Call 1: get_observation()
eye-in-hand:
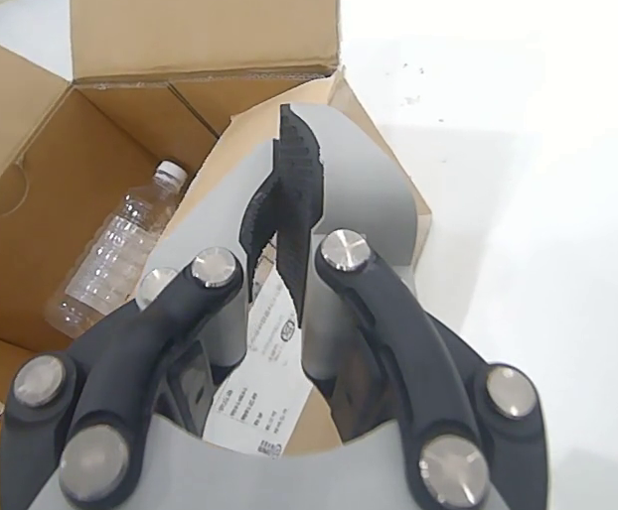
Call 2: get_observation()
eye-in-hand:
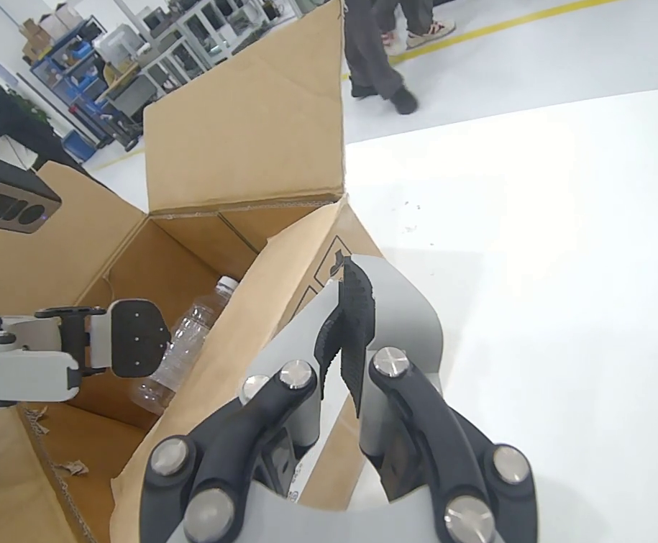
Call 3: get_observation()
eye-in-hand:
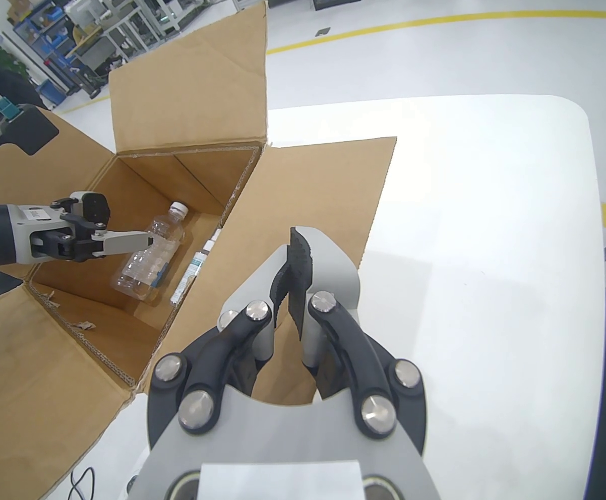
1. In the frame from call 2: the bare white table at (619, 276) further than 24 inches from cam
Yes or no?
No
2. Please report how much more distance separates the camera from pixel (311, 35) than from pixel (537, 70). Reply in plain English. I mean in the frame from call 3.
34.9 inches.
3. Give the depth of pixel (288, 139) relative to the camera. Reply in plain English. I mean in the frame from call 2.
Close to 10.1 inches.
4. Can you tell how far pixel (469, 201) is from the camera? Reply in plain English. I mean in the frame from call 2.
About 14.8 inches.
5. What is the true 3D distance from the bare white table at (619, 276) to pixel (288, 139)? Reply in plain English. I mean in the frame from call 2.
approx 10.9 inches
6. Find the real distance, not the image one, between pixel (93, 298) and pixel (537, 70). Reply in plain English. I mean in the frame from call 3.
Looks like 78.1 inches.
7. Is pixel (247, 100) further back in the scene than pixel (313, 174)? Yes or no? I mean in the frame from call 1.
Yes
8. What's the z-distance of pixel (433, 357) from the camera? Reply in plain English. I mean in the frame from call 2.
Roughly 3.6 inches from the viewpoint.
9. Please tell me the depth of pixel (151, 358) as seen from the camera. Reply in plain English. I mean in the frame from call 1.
Roughly 2.8 inches.
